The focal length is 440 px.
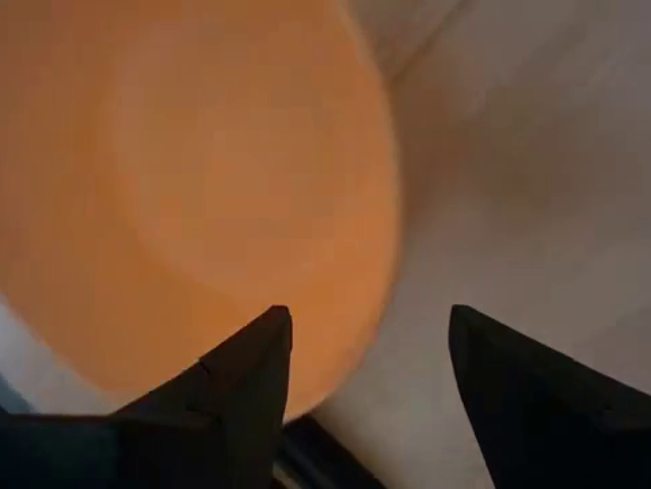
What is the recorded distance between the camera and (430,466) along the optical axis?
202mm

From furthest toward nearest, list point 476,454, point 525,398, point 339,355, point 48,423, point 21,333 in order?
point 21,333, point 476,454, point 339,355, point 525,398, point 48,423

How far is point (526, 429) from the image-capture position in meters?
0.072

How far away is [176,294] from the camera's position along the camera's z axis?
19.5 centimetres

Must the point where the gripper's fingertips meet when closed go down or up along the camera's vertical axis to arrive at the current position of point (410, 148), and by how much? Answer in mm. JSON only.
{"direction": "up", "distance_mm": 54}

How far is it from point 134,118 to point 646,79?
0.183m

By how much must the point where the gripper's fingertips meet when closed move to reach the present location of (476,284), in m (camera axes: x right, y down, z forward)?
(0.044, -0.005, 0.054)

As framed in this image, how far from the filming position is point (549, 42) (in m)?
0.128

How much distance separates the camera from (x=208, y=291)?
0.658 ft

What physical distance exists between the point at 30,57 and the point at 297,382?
0.468 feet

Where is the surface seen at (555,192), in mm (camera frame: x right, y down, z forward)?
(75, -17, 141)

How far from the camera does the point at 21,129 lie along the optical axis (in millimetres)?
159

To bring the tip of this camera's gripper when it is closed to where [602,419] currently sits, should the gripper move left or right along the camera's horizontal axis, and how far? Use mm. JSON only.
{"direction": "right", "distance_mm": 23}

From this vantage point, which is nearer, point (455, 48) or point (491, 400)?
point (491, 400)

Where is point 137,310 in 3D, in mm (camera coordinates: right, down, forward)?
(-77, 27, 182)

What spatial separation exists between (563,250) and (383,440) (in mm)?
122

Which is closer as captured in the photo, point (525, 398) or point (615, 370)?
point (525, 398)

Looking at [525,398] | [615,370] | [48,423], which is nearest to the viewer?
[48,423]

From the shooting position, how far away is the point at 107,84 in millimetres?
178

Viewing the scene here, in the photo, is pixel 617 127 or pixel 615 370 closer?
pixel 617 127

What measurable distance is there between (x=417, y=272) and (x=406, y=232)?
1.6 centimetres

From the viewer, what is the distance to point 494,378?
8.2cm

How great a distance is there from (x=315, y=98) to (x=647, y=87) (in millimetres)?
103

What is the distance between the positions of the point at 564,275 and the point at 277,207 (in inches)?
4.34

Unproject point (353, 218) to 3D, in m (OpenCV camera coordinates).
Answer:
(0.011, -0.010, 0.167)

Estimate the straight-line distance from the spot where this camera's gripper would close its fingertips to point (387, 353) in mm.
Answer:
85

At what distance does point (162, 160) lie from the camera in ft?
0.618
